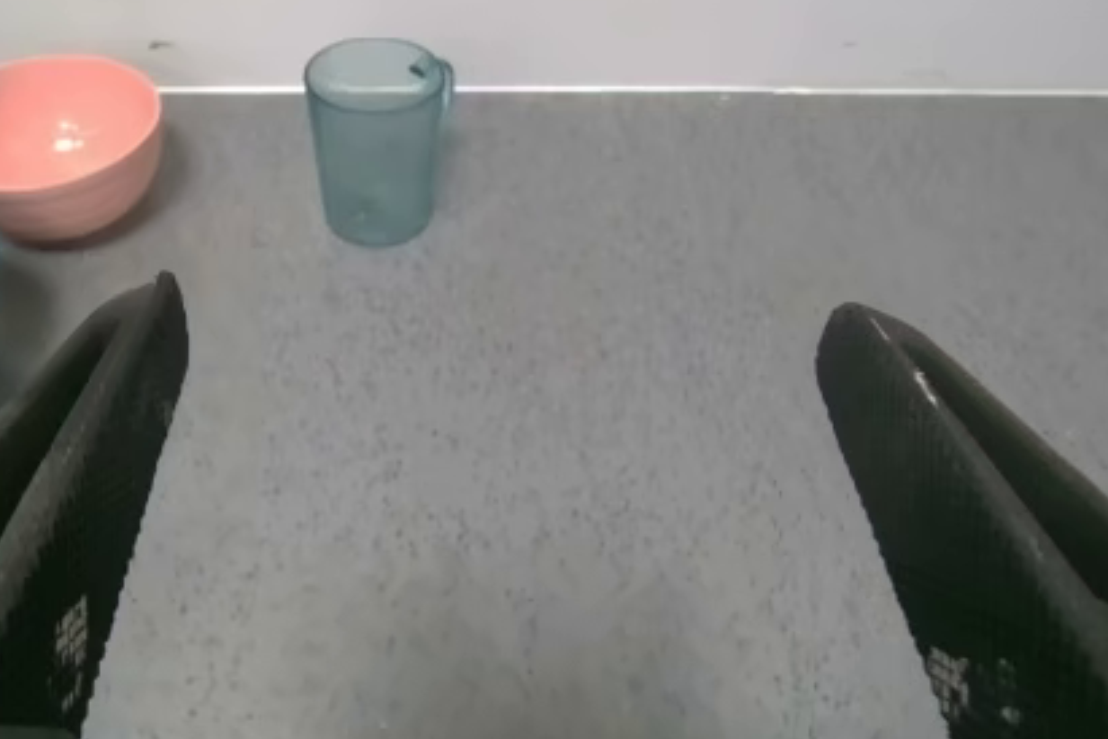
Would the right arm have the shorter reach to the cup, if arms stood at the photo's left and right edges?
No.

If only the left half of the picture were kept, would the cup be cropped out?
No.

